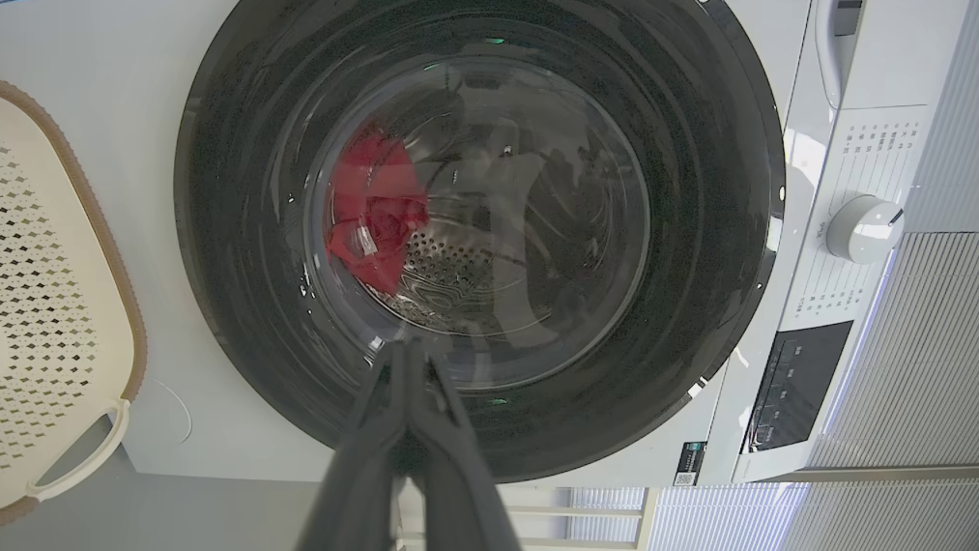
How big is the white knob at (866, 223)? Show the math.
Physical size ≈ 5.2 cm
Edge pixels: (854, 262), (875, 197)
Size in the image = √((875 - 854)² + (262 - 197)²) = 68 px
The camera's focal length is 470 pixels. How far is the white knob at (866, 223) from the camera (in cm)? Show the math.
Depth = focal length · physical size / size in the image = 470 · 5.2 / 68 = 35.9 cm
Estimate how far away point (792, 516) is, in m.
1.342
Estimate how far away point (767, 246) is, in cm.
32.9
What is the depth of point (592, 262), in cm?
41.5
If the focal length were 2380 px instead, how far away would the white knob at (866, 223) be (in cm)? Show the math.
Depth = focal length · physical size / size in the image = 2380 · 5.2 / 68 = 182.0 cm
